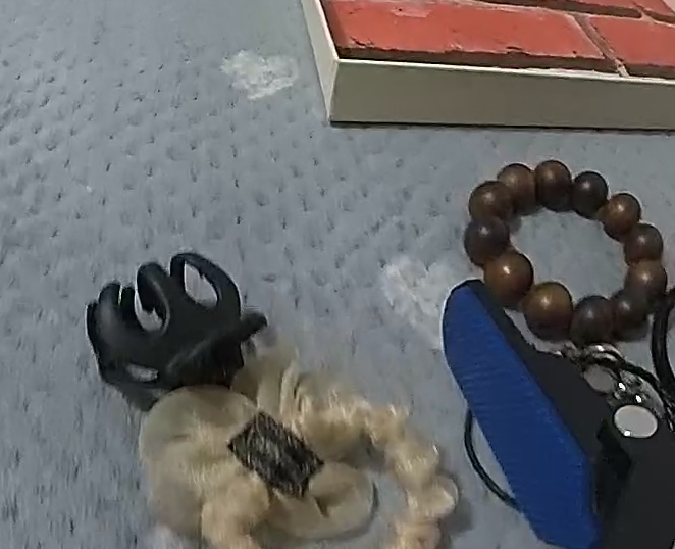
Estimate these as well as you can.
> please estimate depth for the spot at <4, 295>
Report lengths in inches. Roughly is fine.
8 inches from the camera.
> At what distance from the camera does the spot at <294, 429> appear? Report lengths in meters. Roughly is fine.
Maybe 0.17 meters.
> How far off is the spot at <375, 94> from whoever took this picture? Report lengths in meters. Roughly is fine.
The depth is 0.28 meters.
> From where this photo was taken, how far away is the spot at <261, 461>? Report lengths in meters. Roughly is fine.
Approximately 0.17 meters.
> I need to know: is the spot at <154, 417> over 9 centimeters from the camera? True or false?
True
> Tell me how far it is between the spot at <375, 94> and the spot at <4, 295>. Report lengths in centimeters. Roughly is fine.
The distance is about 18 centimeters.
